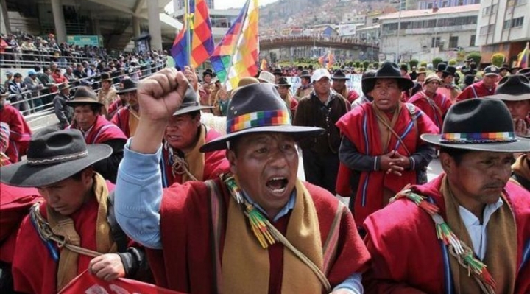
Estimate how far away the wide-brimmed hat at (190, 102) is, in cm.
277.1
